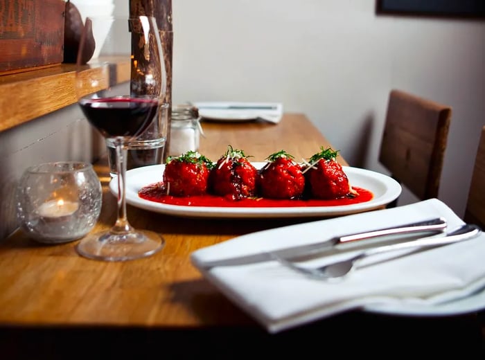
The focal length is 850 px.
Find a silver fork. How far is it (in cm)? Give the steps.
Location: (353, 261)
Opposite edges: (274, 259), (480, 230)
Apparent size = √((480 − 274)² + (259 − 230)²) = 208 px
True size ≈ 17.5 cm
Depth = focal length × true size ÷ apparent size = 850 × 17.5 ÷ 208 = 71.5 cm
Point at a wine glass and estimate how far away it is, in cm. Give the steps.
Location: (121, 111)
Opposite edges: (121, 18), (121, 259)
Apparent size = 259 − 18 = 241 px
True size ≈ 22.5 cm
Depth = focal length × true size ÷ apparent size = 850 × 22.5 ÷ 241 = 79.4 cm
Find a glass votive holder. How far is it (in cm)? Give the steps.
Location: (58, 201)
Opposite edges: (19, 223), (98, 178)
Apparent size = √((98 − 19)² + (223 − 178)²) = 91 px
True size ≈ 8.2 cm
Depth = focal length × true size ÷ apparent size = 850 × 8.2 ÷ 91 = 76.6 cm
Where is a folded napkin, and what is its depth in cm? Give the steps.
Location: (240, 111)
Opposite edges: (193, 104), (282, 112)
Apparent size = √((282 − 193)² + (112 − 104)²) = 89 px
True size ≈ 17.2 cm
Depth = focal length × true size ÷ apparent size = 850 × 17.2 ÷ 89 = 164.3 cm
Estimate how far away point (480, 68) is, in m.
1.86
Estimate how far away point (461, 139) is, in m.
1.90
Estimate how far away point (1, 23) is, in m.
0.87
